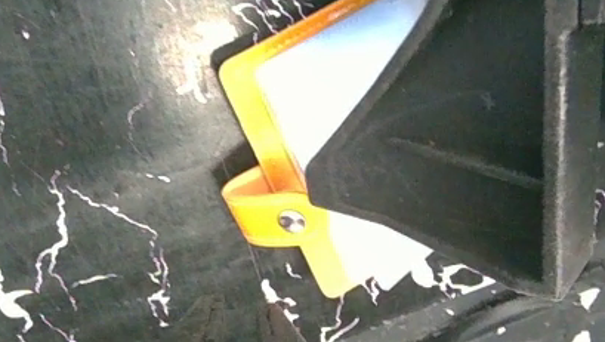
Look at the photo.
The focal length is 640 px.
1. Of the two, the spot at pixel (40, 286) and the spot at pixel (508, 31), which one is farther back?
[A] the spot at pixel (508, 31) [B] the spot at pixel (40, 286)
[B] the spot at pixel (40, 286)
2. The spot at pixel (361, 128) is how far from the camera?
[A] 24.7 cm [B] 16.2 cm [C] 7.0 cm [D] 10.6 cm
[B] 16.2 cm
3. How far does the spot at pixel (224, 33) lie from the point of view of this shot?
[A] 21.5 cm [B] 13.3 cm
[A] 21.5 cm
4. camera to the spot at pixel (53, 200) distance pls
[A] 21.8 cm [B] 9.9 cm [C] 4.5 cm [D] 2.1 cm
[A] 21.8 cm
